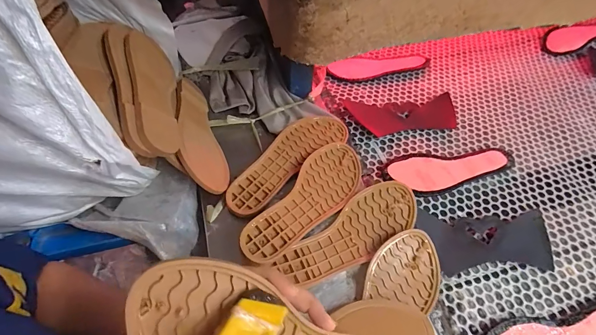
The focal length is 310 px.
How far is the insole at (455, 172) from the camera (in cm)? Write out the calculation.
Edges: (385, 170), (510, 161)
True span: about 21.3 cm
Apparent span = sqrt((510 - 385)^2 + (170 - 161)^2) = 125 px
Distance = focal length * true span / apparent span = 310 * 21.3 / 125 = 52.8 cm
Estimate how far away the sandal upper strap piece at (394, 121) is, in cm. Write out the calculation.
Edges: (353, 117), (455, 110)
True span: about 19.4 cm
Apparent span = sqrt((455 - 353)^2 + (117 - 110)^2) = 102 px
Distance = focal length * true span / apparent span = 310 * 19.4 / 102 = 59.0 cm
